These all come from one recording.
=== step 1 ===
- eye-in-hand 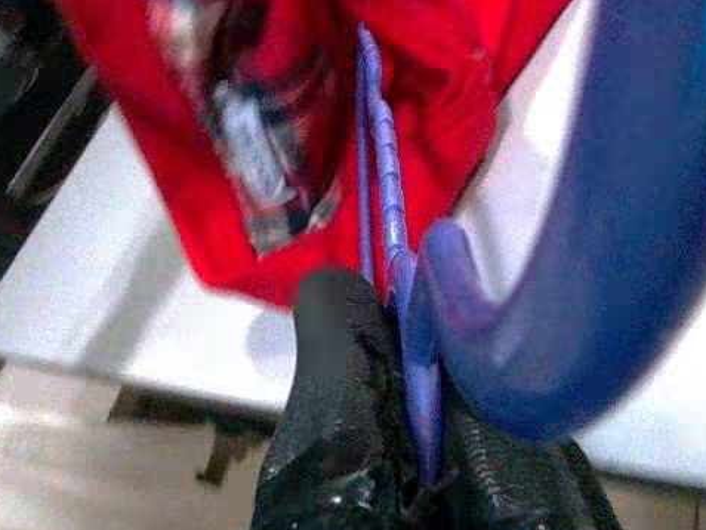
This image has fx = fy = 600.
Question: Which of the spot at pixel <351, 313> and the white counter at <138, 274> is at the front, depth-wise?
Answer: spot at pixel <351, 313>

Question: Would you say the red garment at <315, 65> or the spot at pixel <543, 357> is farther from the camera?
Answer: red garment at <315, 65>

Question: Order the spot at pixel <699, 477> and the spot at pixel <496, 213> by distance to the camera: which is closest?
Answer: spot at pixel <699, 477>

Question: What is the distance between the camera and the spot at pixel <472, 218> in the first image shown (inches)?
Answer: 9.0

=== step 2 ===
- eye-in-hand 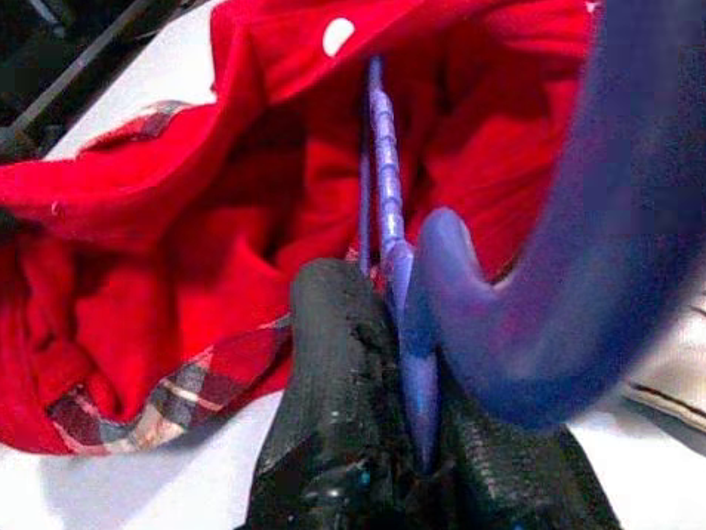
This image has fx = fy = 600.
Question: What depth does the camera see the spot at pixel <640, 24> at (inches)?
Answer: 2.6

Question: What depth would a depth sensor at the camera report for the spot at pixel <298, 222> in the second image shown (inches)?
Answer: 8.7

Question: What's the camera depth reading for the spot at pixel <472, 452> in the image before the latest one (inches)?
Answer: 2.5

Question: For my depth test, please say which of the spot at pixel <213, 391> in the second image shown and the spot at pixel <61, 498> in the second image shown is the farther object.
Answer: spot at pixel <61, 498> in the second image shown

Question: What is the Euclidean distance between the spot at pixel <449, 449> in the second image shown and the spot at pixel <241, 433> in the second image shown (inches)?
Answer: 7.1

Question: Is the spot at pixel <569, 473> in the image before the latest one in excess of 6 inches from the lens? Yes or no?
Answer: No

